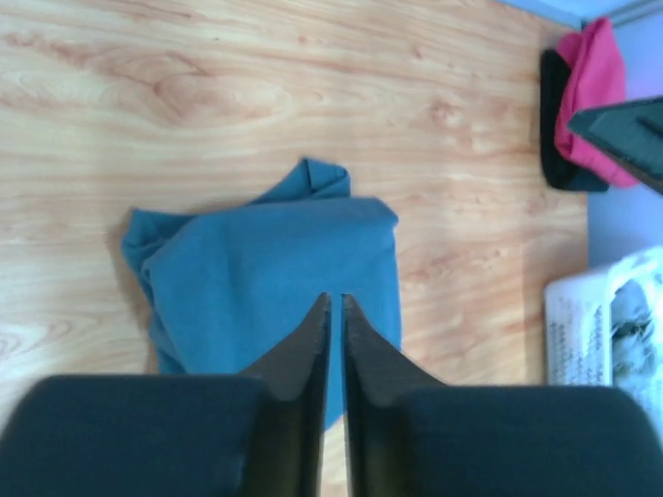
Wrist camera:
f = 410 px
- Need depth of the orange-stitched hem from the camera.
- I'd need a view that shows the orange-stitched hem, and this one doesn't.
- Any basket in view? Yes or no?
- Yes.
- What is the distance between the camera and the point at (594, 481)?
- The distance between the camera and the point at (594, 481) comes out to 1.1 in.
